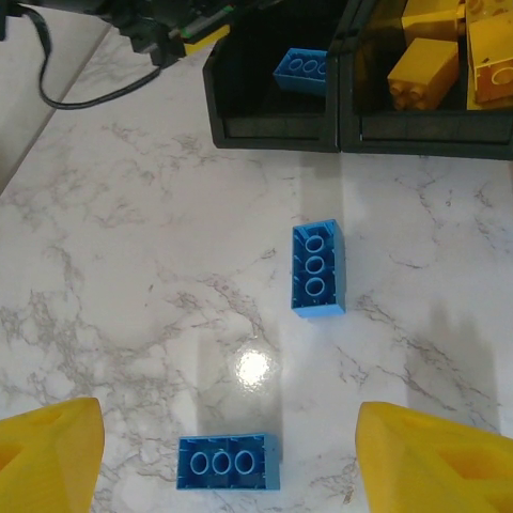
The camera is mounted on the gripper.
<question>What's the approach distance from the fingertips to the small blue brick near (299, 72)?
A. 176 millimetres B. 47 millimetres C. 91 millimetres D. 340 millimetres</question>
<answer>D. 340 millimetres</answer>
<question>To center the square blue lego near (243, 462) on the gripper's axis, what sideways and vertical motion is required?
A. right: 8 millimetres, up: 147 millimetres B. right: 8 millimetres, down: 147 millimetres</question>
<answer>B. right: 8 millimetres, down: 147 millimetres</answer>
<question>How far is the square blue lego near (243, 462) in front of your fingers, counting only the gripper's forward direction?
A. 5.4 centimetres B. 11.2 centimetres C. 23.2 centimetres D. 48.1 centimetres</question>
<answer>B. 11.2 centimetres</answer>
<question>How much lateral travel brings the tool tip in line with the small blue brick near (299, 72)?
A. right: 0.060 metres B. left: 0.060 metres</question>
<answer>A. right: 0.060 metres</answer>
